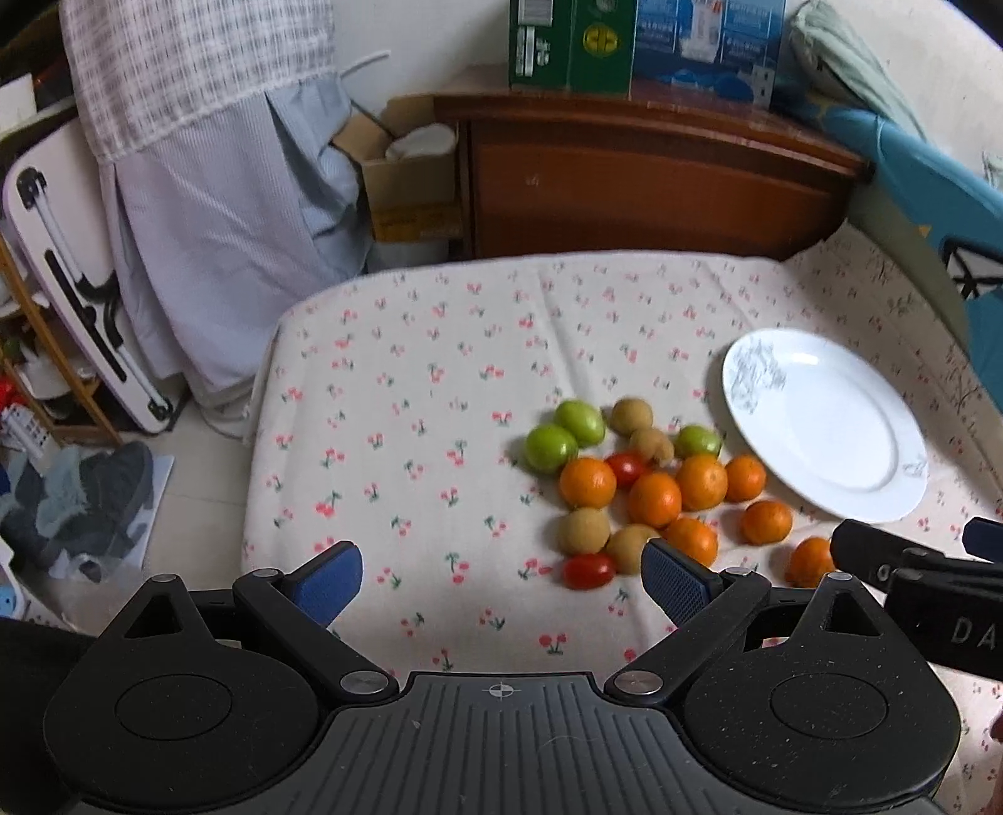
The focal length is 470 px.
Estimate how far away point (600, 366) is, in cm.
34.8
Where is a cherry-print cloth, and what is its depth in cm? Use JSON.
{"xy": [402, 389], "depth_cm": 33.4}
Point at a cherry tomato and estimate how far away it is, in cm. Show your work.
Position in the image: (583, 570)
Endpoints: (563, 573), (615, 569)
Apparent size = sqrt((615 - 563)^2 + (573 - 569)^2) = 52 px
True size ≈ 2.7 cm
Depth = focal length * true size / apparent size = 470 * 2.7 / 52 = 24.4 cm
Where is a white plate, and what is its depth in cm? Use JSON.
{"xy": [823, 420], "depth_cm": 31.2}
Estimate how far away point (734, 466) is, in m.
0.266
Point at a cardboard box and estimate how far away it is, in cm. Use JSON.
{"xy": [412, 194], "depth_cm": 56.0}
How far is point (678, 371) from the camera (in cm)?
34.8
